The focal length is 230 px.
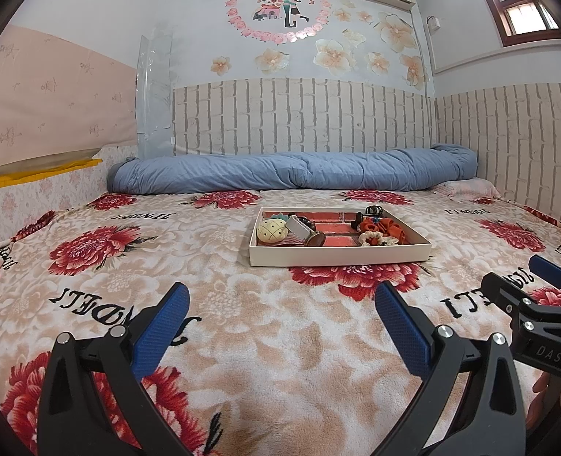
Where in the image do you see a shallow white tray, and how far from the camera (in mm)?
(339, 256), 353 mm

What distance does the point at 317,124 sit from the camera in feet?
4.175

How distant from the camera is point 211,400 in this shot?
0.139 metres

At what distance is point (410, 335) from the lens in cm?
6.9

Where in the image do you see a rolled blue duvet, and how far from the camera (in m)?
(292, 172), 0.940 m

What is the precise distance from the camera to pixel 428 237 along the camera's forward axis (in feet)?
1.457

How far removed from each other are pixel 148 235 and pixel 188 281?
9.62 inches

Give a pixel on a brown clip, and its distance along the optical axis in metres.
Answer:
(315,240), 0.384 metres

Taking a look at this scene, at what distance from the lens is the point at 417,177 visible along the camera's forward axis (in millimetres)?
920

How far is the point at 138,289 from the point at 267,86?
1.317 meters

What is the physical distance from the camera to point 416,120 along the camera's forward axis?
4.096 feet

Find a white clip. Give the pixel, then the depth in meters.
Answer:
(297, 227), 0.391 meters

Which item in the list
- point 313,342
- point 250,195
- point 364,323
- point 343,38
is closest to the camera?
point 313,342

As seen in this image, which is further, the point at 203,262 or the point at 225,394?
the point at 203,262

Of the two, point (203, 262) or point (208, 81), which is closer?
point (203, 262)

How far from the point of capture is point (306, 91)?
1.198 meters

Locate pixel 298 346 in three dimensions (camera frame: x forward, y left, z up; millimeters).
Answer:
(208, -18, -121)

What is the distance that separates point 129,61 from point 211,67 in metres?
0.555

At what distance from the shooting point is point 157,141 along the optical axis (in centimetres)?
124.2

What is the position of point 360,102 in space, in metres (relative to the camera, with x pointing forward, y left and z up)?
(1.222, -0.509, 0.794)

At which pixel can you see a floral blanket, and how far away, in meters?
(244,317), 0.251 meters

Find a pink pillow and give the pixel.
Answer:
(471, 188)

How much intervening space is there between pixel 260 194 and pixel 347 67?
3.472 feet
